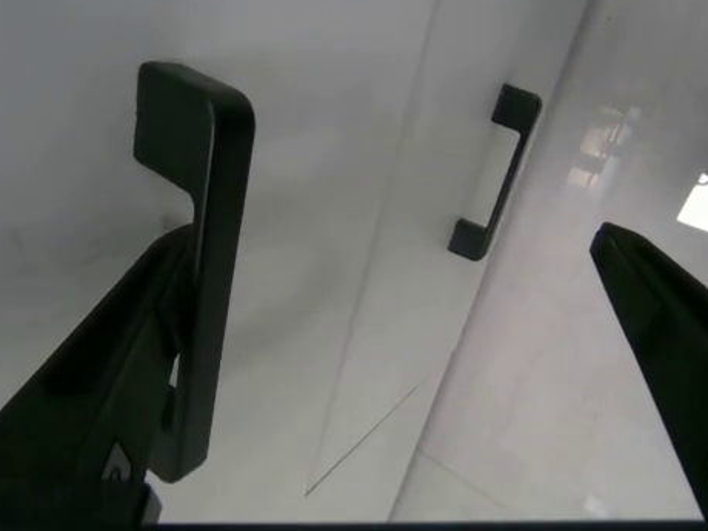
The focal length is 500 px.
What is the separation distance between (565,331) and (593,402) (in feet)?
0.253

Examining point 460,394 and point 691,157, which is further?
point 460,394

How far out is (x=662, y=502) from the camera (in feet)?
1.558

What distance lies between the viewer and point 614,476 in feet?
1.619

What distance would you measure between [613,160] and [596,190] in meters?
0.027

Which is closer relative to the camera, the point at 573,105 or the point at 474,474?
the point at 573,105

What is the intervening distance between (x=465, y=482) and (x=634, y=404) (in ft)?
0.722

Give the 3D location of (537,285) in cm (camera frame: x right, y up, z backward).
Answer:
(17.9, -2.0, -48.2)

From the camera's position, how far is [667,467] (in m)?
0.466

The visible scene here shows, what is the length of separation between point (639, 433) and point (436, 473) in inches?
9.15

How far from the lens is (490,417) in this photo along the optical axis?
1.793ft

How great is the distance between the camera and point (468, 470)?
580 mm

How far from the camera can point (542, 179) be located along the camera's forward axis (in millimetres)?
454

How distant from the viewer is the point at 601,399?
481 millimetres

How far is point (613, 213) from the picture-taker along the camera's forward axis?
1.416ft

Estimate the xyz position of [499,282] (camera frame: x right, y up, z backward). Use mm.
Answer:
(146, -18, -498)

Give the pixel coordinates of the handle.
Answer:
(196, 268)
